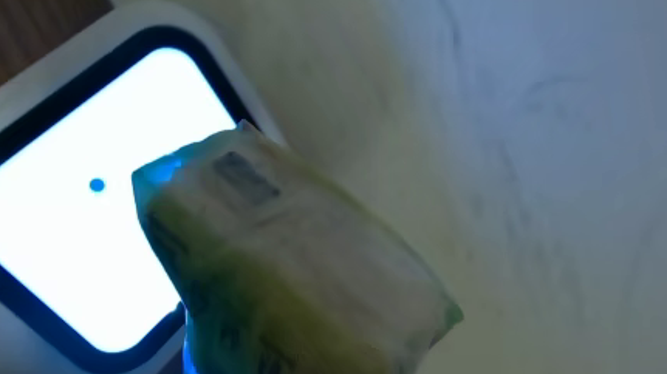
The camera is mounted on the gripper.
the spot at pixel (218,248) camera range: 8 cm
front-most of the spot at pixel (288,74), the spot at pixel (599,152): the spot at pixel (599,152)
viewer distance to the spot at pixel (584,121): 17 cm
